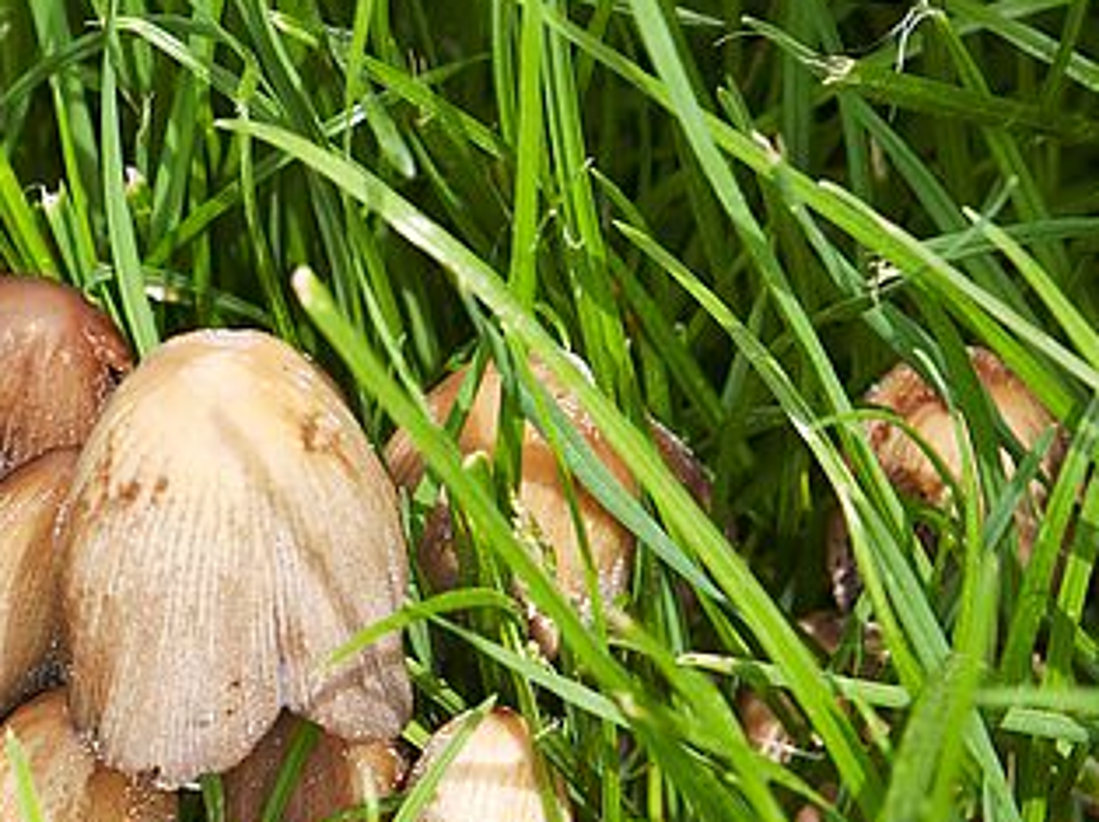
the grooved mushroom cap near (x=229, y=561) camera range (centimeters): 35.6
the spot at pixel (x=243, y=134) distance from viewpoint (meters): 0.402
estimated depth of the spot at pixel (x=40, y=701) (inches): 14.8
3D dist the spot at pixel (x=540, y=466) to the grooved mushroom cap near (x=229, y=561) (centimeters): 3.6
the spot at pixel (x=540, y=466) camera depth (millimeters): 379
